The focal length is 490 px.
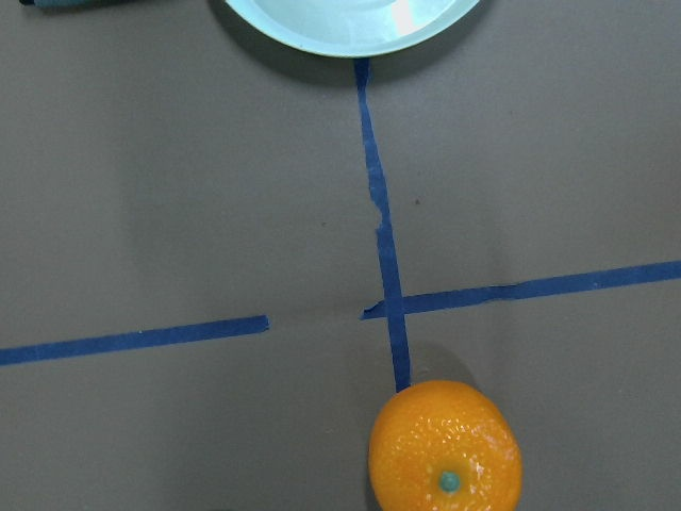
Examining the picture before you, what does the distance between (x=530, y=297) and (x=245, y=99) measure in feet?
0.65

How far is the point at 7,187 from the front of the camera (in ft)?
0.96

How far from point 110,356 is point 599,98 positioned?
316 mm

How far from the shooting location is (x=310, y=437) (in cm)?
27.5

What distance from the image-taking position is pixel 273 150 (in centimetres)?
28.5

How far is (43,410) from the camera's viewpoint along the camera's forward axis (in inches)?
11.24

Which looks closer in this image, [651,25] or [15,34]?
[651,25]

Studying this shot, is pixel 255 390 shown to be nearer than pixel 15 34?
Yes

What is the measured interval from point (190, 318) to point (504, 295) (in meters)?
0.18

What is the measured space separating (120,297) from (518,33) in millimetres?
275

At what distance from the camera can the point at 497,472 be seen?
0.713 feet

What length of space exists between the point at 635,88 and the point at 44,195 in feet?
1.14

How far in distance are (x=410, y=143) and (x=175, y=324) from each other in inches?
6.71

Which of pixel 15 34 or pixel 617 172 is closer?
pixel 617 172

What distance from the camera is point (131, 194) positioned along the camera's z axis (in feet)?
0.95

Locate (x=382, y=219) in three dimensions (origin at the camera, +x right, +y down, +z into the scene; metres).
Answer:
(0.023, -0.019, 0.280)

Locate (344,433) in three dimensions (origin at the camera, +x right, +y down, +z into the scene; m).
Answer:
(0.001, 0.100, 0.274)

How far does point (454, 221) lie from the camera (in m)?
0.28

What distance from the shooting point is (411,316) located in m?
0.28

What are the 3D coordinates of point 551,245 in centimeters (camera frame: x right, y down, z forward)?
(11.7, -0.5, 27.4)

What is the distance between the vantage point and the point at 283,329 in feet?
0.92
